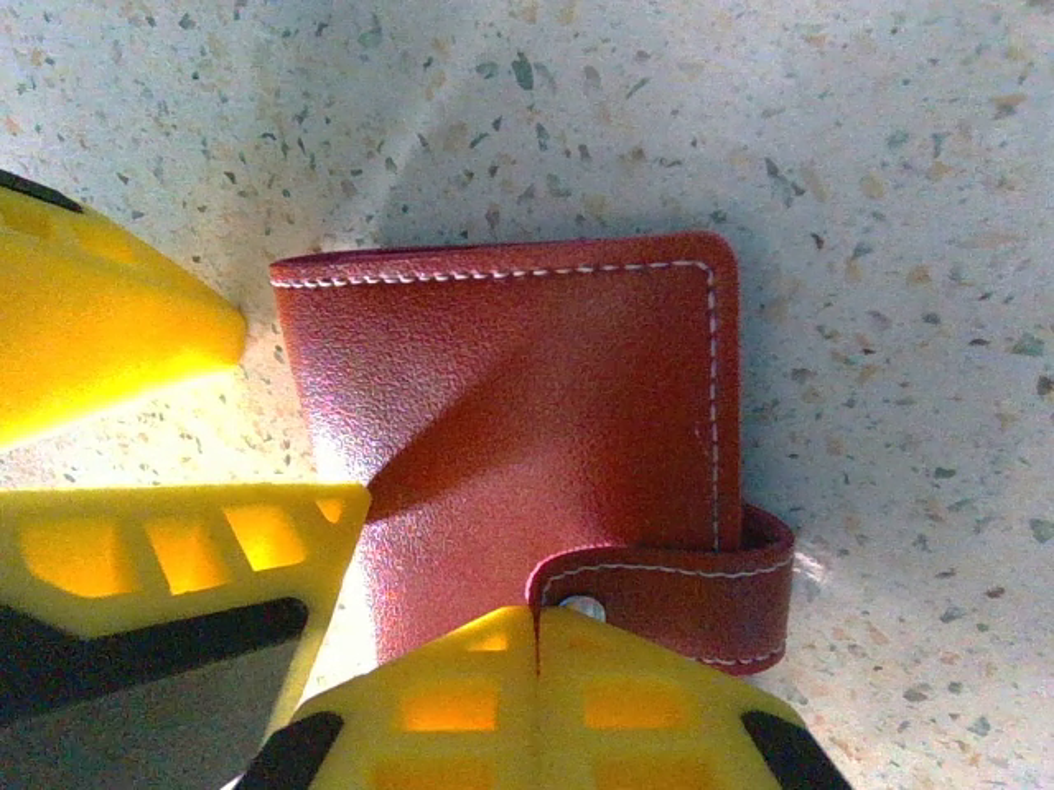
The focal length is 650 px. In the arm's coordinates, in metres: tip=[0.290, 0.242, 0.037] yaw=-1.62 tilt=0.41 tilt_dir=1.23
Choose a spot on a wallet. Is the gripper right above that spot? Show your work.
Wallet: at (529, 402)
Going straight down, the gripper lands at: (559, 606)
Offset right in the image ~ -0.005 m
Offset up in the image ~ 0.033 m
Image right, in the arm's axes = (cos(yaw), sin(yaw)) = (cos(-1.62), sin(-1.62)) = (-0.049, -0.999)
Image up, in the arm's axes = (-sin(yaw), cos(yaw)) = (0.999, -0.049)
Move = offset right * image right + offset up * image up = -0.005 * (-0.049, -0.999) + 0.033 * (0.999, -0.049) = (0.033, 0.003) m
Target = tip + move = (0.290, 0.242) + (0.033, 0.003) = (0.323, 0.245) m
Distance to move = sqrt(0.033**2 + 0.003**2) = 0.033 m
Lined up (within 0.02 m)? 0.033 >= 0.02, so no
